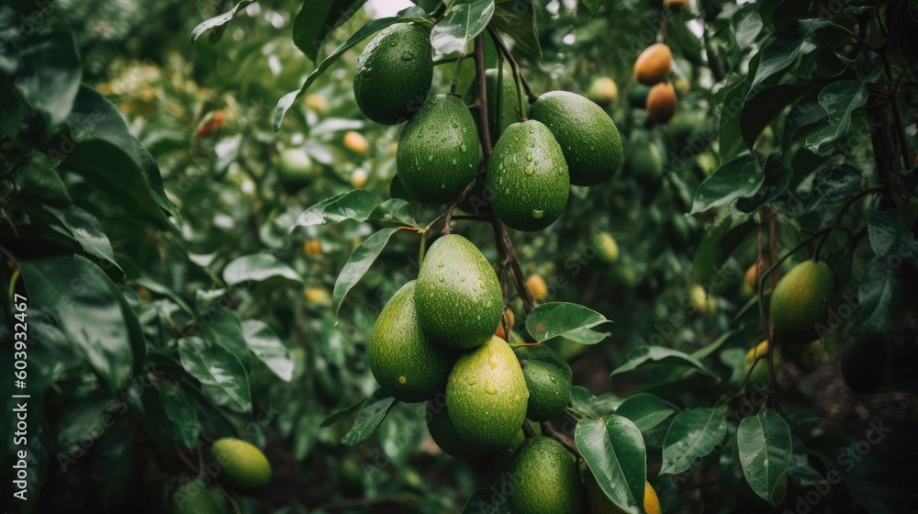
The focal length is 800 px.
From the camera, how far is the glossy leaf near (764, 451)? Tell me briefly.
30.0 inches or so.
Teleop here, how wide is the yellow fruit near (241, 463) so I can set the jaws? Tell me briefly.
roughly 2.1 inches
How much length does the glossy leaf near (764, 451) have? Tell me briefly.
Best guess, 3.4 inches.
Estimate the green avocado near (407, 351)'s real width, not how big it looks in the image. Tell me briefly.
I'd estimate 2.9 inches.
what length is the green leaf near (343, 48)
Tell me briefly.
Somewhere around 6.4 inches.
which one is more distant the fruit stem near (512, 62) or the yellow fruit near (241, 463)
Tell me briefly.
It would be the yellow fruit.
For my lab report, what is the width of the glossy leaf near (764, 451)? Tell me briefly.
I'd put it at 2.0 inches.
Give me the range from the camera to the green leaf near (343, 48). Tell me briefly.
That's 26.6 inches.
